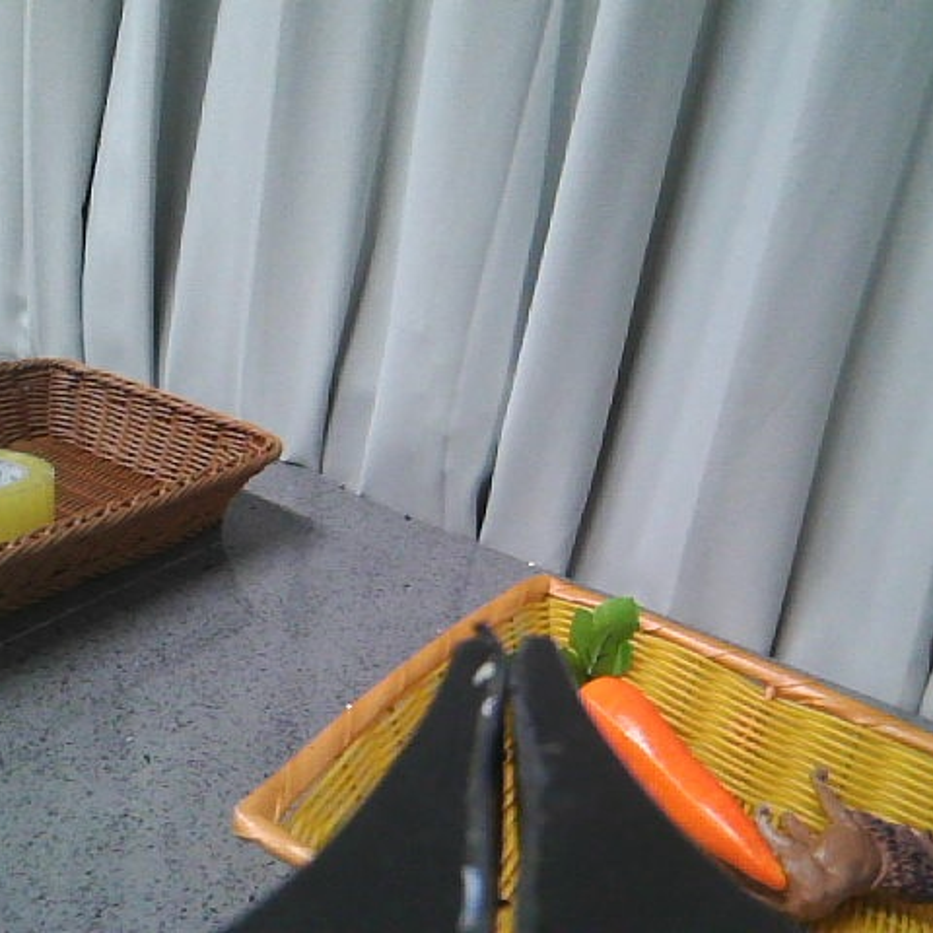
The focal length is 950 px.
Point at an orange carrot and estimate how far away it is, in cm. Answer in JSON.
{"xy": [659, 759], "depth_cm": 48.1}
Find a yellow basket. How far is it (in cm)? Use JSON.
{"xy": [755, 718], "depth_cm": 53.1}
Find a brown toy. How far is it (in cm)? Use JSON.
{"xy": [862, 854], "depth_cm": 45.3}
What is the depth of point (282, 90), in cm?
74.5
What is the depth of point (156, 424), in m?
0.733
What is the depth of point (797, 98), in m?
0.592
